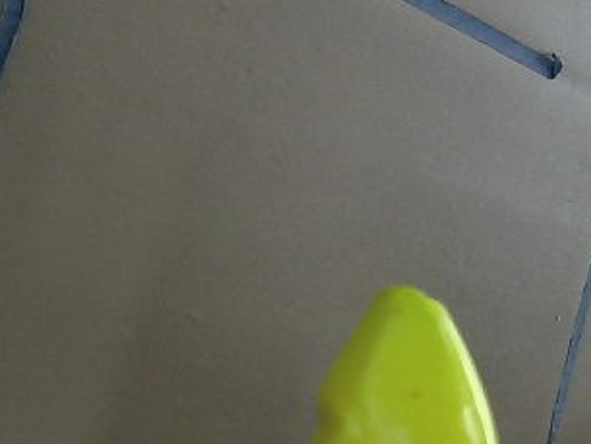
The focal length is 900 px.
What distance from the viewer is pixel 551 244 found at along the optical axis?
0.524 meters

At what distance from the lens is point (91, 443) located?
0.346 m

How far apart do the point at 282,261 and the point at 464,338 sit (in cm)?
14.1

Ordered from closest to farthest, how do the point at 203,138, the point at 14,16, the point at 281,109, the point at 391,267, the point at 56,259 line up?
the point at 14,16 < the point at 56,259 < the point at 203,138 < the point at 281,109 < the point at 391,267

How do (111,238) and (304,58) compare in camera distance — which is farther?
(304,58)

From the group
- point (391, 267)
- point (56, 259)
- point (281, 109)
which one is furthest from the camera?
point (391, 267)

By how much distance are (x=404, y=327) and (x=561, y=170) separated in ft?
1.318

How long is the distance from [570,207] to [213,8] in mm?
278

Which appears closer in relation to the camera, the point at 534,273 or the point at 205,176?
the point at 205,176

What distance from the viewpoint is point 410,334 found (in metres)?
0.141

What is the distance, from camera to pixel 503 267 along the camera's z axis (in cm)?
49.7

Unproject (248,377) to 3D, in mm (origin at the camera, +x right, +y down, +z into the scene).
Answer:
(-20, 67, 391)

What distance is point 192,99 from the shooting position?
0.347 m

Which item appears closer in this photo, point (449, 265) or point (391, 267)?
point (391, 267)

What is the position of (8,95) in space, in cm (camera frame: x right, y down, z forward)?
(-9.6, -4.2, 29.9)

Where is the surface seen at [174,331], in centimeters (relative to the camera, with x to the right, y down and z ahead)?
(-4.8, 4.3, 36.1)

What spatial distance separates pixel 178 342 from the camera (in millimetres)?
364

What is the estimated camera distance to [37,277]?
31.8cm

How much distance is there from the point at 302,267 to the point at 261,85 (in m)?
0.085

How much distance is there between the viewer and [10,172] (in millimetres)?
305

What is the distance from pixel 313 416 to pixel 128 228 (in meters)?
0.140

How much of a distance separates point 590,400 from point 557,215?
13.7 centimetres

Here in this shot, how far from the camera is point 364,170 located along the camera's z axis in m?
0.415
